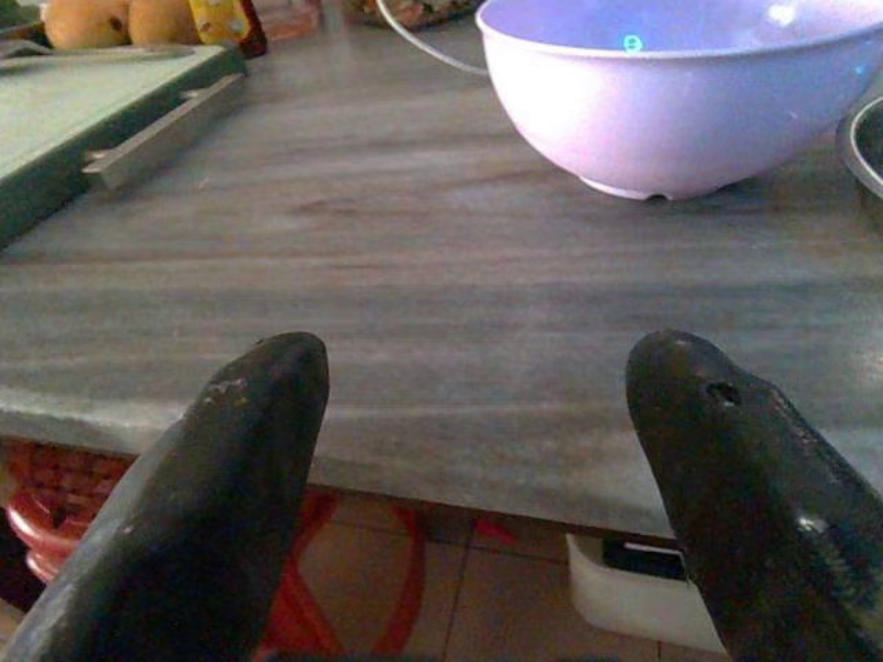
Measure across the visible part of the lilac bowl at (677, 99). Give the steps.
Real size: about 10.6 cm
Opposite edges: (500, 99), (856, 99)
Size in the image = 856 - 500 = 356 px
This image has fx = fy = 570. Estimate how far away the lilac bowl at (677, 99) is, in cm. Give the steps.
Depth = focal length * real size / size in the image = 570 * 10.6 / 356 = 17.0 cm
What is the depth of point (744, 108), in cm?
15.8
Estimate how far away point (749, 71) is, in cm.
14.7
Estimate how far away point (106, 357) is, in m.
0.180
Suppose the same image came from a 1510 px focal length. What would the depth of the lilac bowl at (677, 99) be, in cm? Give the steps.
Depth = focal length * real size / size in the image = 1510 * 10.6 / 356 = 45.0 cm
